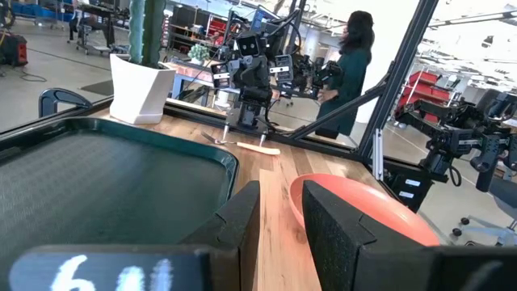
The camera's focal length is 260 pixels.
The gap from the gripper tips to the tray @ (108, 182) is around 37 centimeters.
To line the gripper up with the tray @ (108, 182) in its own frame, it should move 24 centimeters left and 13 centimeters down.
